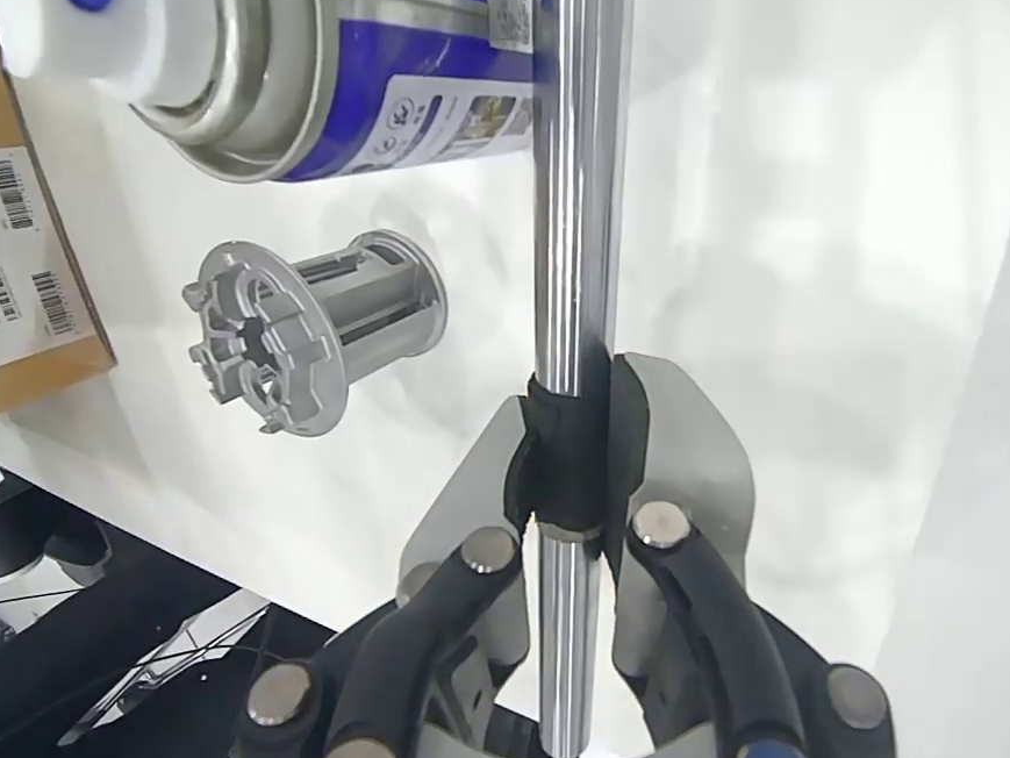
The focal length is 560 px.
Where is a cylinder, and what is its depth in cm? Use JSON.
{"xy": [316, 327], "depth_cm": 14.6}
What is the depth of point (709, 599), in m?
0.071
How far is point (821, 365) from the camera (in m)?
0.144
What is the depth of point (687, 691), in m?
0.072
